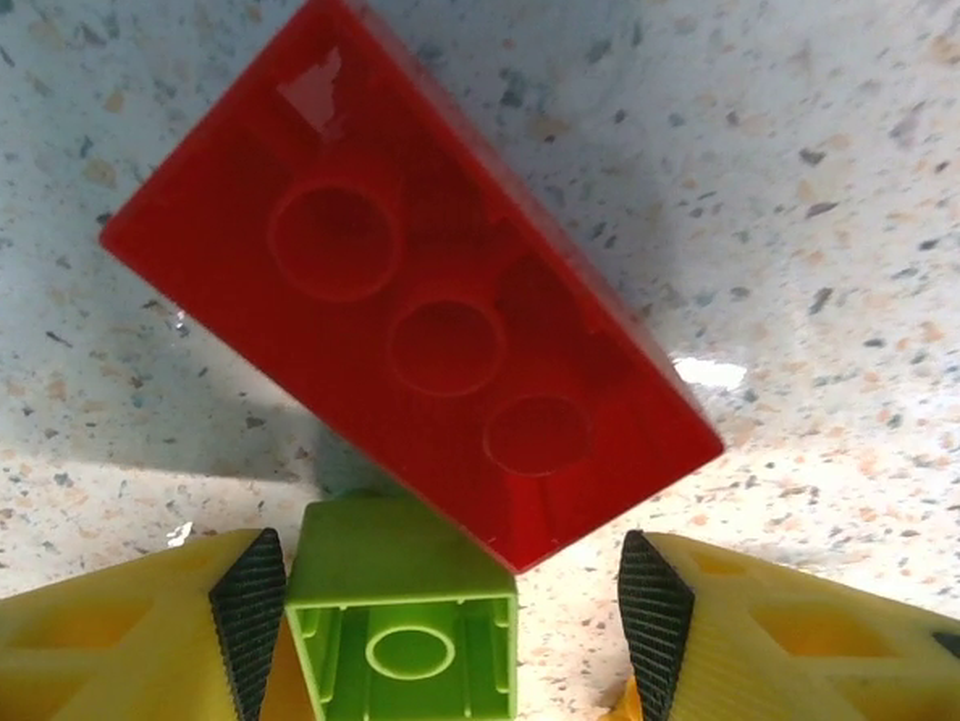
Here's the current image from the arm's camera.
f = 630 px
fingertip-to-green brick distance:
1 cm
